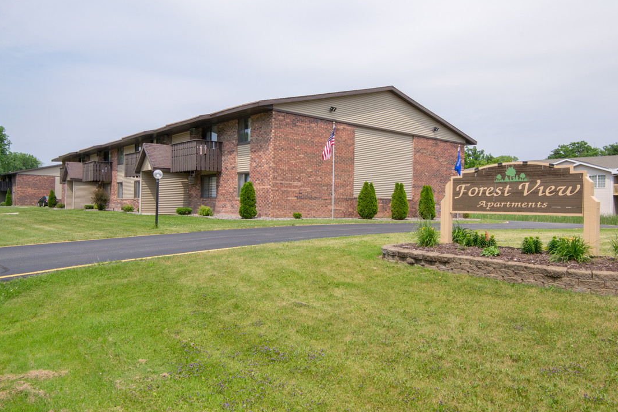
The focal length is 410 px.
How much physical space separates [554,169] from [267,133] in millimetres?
16613

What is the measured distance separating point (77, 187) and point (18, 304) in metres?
41.1

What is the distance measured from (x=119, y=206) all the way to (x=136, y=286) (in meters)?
33.3

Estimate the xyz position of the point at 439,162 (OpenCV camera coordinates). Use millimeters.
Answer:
(9554, -3165, 29779)

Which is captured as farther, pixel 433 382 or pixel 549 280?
pixel 549 280

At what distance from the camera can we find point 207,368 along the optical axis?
4182mm

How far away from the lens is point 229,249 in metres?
9.98

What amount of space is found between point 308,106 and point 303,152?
2616 millimetres

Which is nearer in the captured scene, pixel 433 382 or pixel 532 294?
pixel 433 382

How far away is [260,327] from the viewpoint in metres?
5.12

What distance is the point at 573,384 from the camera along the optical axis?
3.59 metres

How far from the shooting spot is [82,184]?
4246 centimetres

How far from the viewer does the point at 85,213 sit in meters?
27.4

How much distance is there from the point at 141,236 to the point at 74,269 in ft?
21.6

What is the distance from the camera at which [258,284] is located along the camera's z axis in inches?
265

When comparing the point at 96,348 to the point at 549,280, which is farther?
the point at 549,280

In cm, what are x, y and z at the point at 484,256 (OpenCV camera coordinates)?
(302, 86, 699)

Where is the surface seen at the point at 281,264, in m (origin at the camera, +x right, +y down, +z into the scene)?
(-0.54, 1.14, 7.96)

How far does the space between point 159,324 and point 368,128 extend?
22443mm

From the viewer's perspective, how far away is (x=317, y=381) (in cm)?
387

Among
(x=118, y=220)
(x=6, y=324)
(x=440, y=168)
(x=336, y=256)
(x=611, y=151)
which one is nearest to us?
(x=6, y=324)

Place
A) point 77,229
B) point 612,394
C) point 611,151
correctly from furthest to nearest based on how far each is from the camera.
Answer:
point 611,151
point 77,229
point 612,394

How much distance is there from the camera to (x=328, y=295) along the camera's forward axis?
20.3ft
